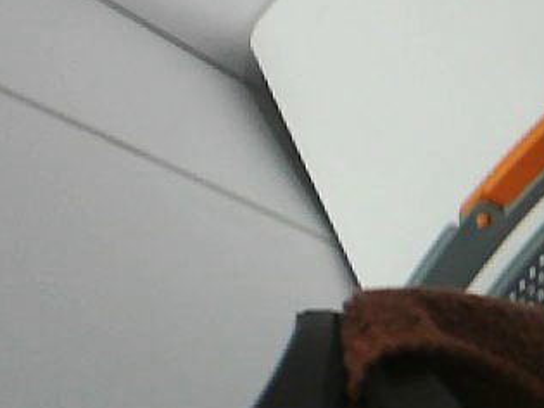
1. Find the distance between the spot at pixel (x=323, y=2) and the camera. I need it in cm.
101.3
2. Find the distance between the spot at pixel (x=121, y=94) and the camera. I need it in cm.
84.2
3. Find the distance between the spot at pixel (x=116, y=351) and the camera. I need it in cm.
54.3
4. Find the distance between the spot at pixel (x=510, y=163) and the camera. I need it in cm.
48.2
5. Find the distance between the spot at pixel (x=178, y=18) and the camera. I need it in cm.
108.9
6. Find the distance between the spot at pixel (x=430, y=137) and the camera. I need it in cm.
80.2
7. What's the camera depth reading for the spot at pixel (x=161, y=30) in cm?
106.7
